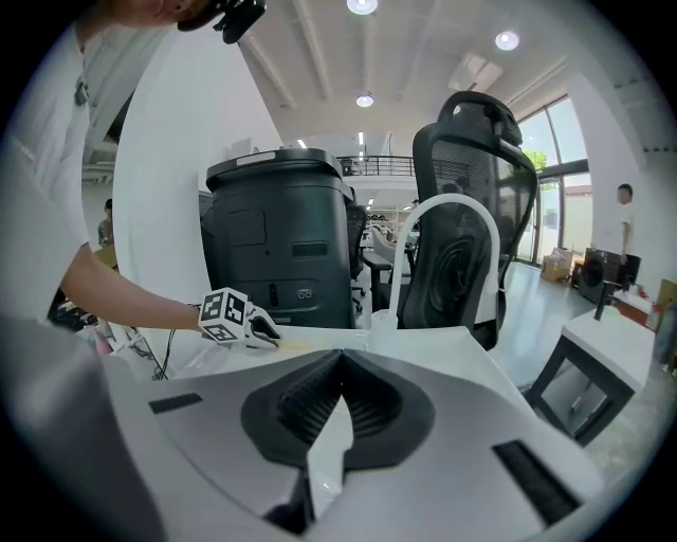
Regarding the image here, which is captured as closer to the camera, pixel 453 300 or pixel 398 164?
pixel 453 300

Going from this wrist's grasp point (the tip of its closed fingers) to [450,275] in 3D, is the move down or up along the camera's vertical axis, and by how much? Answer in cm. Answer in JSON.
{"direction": "up", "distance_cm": 4.1}

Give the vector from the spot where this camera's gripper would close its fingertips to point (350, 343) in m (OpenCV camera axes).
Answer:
(0.031, 0.128, 0.275)

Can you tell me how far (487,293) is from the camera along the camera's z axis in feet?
1.223

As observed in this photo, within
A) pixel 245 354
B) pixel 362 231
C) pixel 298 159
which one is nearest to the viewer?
pixel 245 354

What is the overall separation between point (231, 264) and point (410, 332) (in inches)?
25.36

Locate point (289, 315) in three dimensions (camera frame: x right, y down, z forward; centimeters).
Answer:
(-19.9, 17.1, 58.6)

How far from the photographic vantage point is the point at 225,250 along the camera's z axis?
517 millimetres

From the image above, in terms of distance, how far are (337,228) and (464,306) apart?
48.5 centimetres

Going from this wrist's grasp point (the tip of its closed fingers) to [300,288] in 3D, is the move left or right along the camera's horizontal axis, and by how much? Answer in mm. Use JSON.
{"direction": "left", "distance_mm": 138}

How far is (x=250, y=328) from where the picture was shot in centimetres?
32.1

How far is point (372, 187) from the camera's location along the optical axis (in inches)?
190.61

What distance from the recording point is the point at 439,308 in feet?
1.440

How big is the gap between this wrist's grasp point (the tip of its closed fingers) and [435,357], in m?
0.340

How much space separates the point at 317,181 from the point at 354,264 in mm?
953

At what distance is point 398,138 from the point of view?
14.117ft

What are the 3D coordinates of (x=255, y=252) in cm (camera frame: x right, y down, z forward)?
(-30.1, -6.7, 52.1)

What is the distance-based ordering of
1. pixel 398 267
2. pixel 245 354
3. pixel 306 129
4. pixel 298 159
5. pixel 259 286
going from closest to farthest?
pixel 398 267 < pixel 245 354 < pixel 298 159 < pixel 259 286 < pixel 306 129

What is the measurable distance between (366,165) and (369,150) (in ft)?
1.932

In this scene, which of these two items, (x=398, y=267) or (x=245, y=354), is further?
(x=245, y=354)

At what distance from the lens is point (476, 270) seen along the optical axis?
370 millimetres

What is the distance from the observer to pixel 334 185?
0.529 meters

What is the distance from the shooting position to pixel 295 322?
59.6 centimetres

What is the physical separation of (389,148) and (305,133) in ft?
9.905

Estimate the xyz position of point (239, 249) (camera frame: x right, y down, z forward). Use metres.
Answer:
(-0.365, -0.080, 0.516)

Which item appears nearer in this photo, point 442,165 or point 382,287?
point 442,165

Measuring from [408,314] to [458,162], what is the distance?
438mm
